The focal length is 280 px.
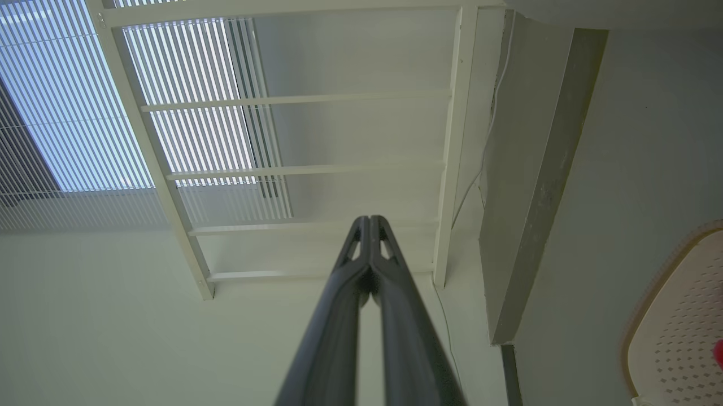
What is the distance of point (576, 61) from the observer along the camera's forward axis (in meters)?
0.528

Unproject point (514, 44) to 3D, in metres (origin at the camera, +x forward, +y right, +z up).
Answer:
(0.707, 0.401, 0.417)

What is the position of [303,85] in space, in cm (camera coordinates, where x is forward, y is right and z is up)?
(90.0, -19.0, 38.7)

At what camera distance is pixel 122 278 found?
1024mm

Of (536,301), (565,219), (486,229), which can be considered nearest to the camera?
(565,219)

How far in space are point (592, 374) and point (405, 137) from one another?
0.817 meters

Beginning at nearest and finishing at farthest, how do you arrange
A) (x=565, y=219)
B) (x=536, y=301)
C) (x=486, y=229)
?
(x=565, y=219) → (x=536, y=301) → (x=486, y=229)

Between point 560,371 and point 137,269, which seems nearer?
point 560,371

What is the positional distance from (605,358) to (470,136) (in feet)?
2.302

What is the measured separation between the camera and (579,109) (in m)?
0.571

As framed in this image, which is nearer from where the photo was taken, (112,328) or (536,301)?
(536,301)

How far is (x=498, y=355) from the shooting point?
3.084 ft

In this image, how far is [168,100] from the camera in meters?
0.763

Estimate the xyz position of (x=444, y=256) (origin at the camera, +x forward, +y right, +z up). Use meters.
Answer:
(0.933, 0.282, -0.180)

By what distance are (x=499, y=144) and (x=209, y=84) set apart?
2.793 feet

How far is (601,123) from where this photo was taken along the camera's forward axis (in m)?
0.544

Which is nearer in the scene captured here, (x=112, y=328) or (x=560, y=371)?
(x=560, y=371)

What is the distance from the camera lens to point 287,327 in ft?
3.148

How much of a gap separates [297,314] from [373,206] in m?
0.483

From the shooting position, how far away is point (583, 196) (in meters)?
0.607

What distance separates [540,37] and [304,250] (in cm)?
93.1

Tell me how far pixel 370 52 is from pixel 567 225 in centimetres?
73.3

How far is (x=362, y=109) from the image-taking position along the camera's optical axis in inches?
36.96
